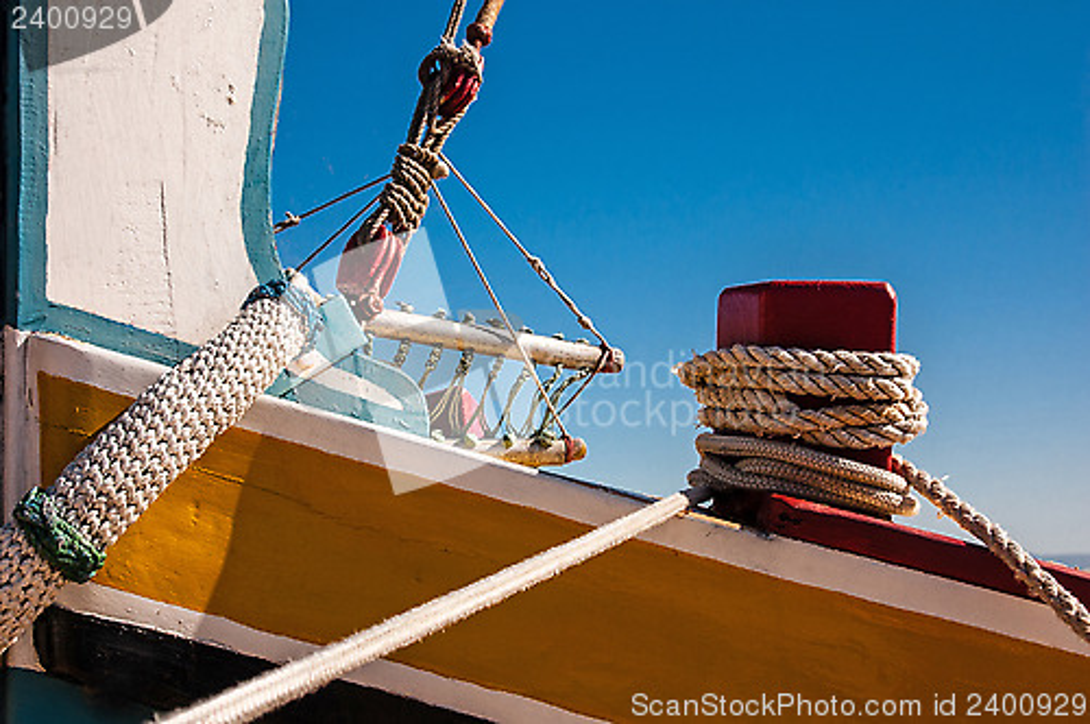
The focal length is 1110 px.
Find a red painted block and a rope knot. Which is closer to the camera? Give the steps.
Red painted block: at (814, 326), depth ≈ 111.0 cm
Rope knot: at (410, 186), depth ≈ 174.7 cm
Compare the depths: 111.0 < 174.7
Answer: red painted block
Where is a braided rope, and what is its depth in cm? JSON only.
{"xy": [809, 373], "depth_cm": 108.0}
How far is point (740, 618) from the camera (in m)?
1.047
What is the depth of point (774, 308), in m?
1.121
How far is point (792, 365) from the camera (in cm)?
108.4
